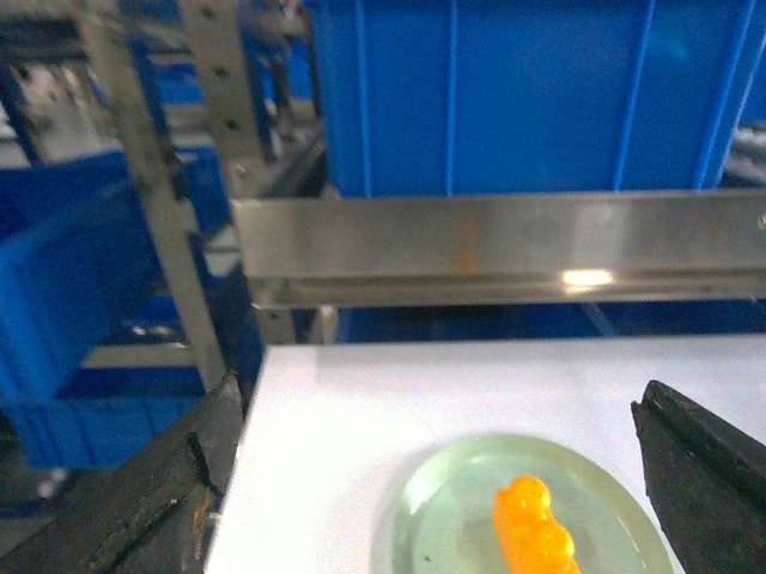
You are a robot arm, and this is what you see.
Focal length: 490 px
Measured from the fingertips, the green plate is 28.4 centimeters away.
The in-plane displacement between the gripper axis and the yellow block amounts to 7.5 centimeters to the right and 20.2 centimeters down.
